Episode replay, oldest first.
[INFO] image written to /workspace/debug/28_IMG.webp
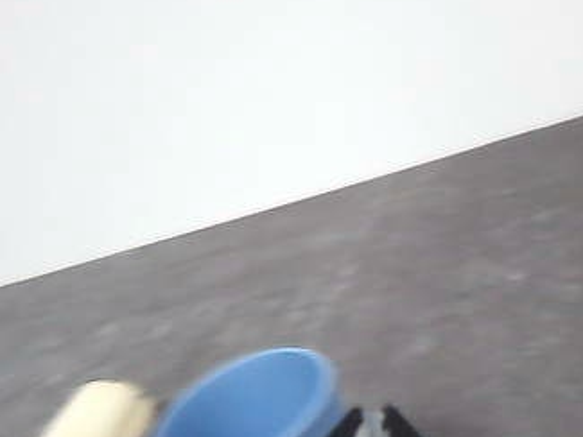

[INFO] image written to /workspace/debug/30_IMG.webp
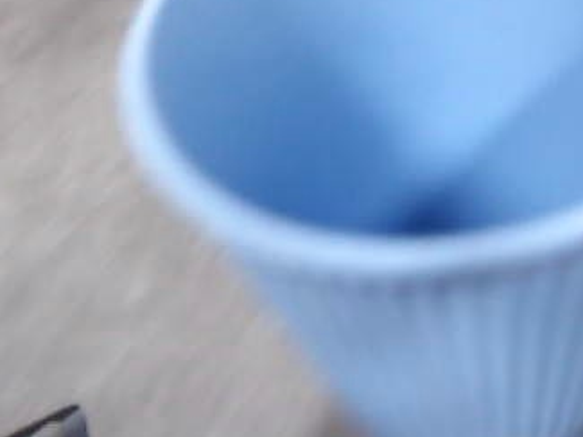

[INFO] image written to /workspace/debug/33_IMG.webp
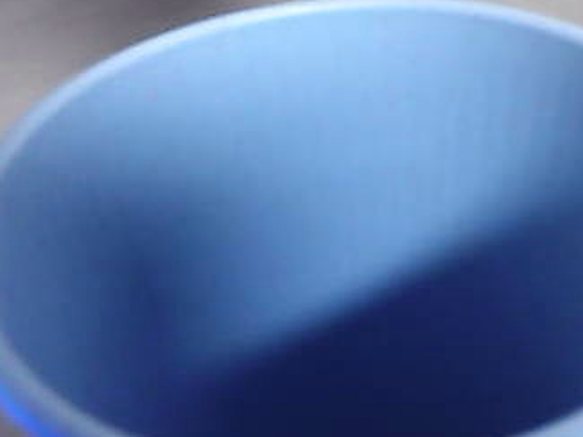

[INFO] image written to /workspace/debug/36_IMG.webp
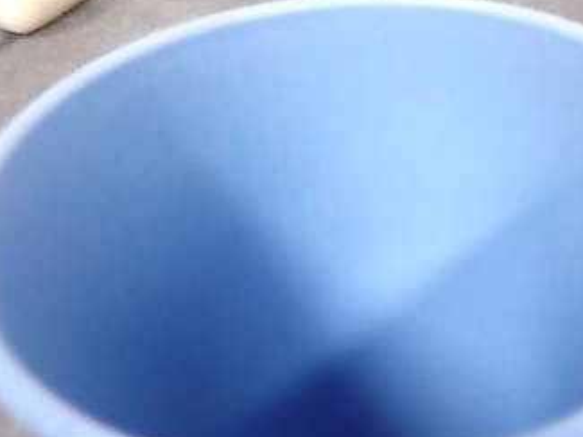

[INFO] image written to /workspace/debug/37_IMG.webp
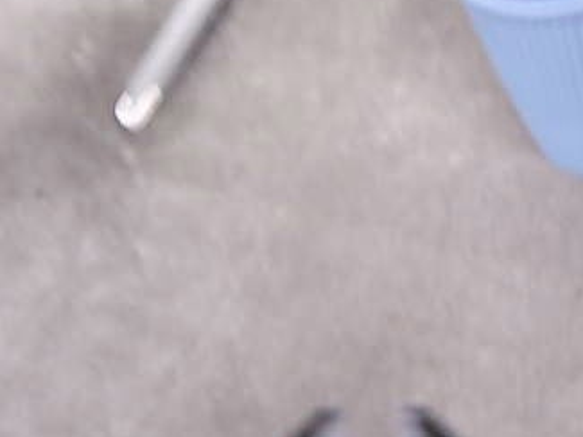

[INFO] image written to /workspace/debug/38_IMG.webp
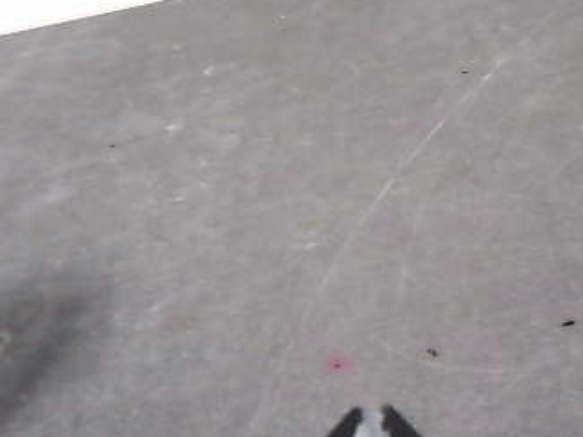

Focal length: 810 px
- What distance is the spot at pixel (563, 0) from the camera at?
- 54.3 centimeters
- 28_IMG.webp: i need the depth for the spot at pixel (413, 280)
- 60.2 centimeters
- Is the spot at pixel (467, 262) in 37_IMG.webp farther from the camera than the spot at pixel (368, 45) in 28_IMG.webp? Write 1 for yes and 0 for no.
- 0
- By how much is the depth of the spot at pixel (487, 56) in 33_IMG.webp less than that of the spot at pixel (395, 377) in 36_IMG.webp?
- 2.8 centimeters
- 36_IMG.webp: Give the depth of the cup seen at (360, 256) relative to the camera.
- 12.5 centimeters
